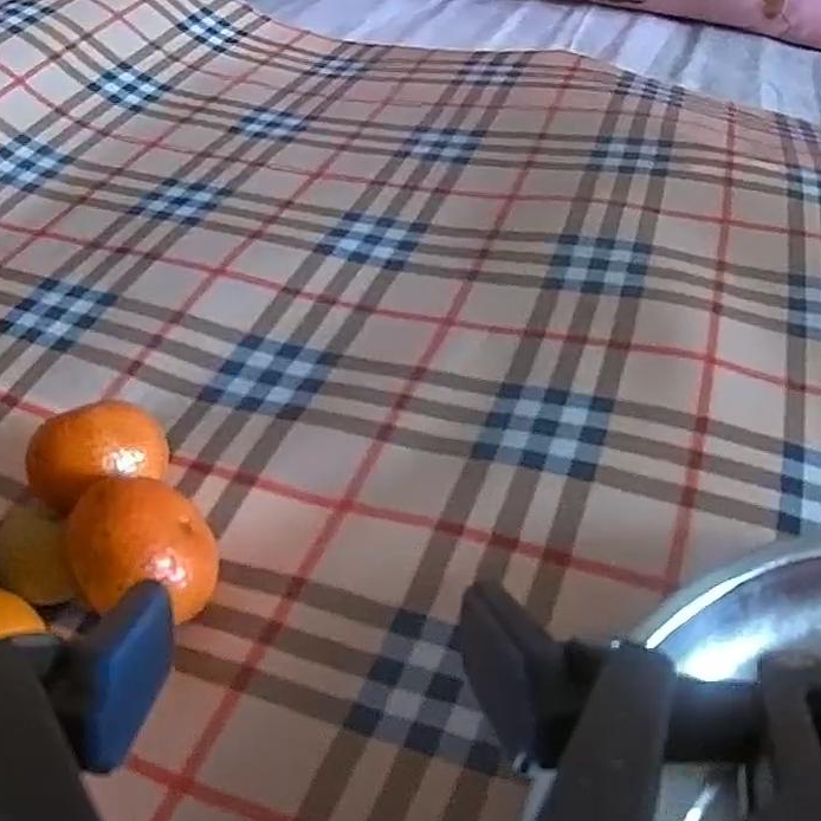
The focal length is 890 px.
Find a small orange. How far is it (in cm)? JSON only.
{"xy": [133, 528], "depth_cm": 22.7}
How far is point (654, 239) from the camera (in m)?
0.359
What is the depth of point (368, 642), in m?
0.231
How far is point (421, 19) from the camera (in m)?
0.647
